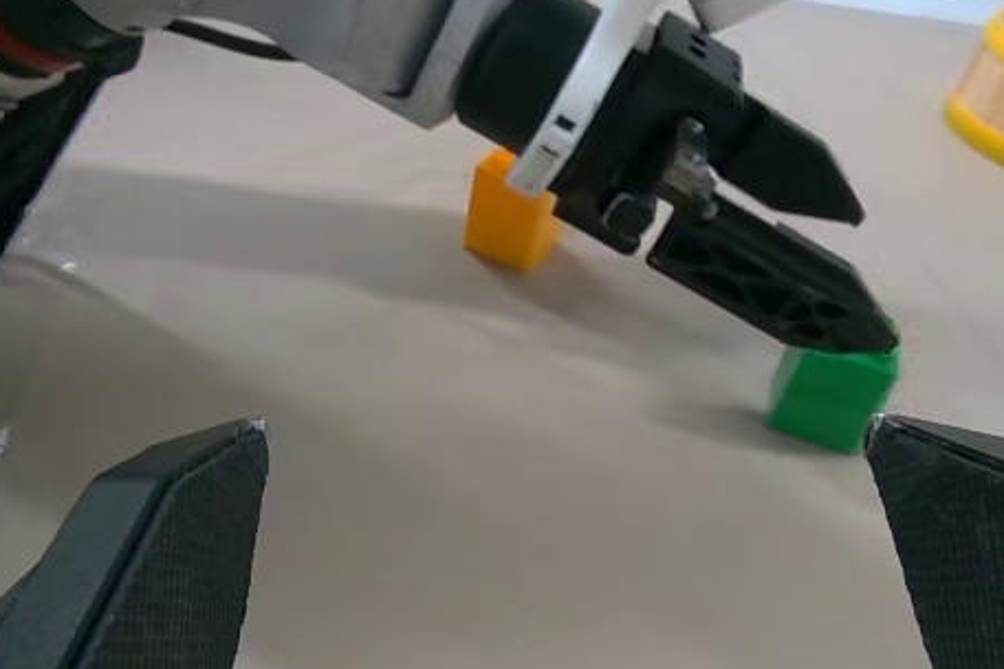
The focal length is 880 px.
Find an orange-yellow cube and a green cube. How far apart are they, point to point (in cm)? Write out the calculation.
Orange-yellow cube: at (514, 229), depth ≈ 32.1 cm
Green cube: at (828, 395), depth ≈ 27.7 cm
Gap across the image ≈ 11.5 cm
Depth gap = 32.1 - 27.7 = 4.4 cm
Straight-line distance = sqrt(gap across the image^2 + depth gap^2) = sqrt(11.5^2 + 4.4^2) = 12.3 cm
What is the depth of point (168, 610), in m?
0.072
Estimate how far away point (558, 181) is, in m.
0.254
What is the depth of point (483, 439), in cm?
26.8
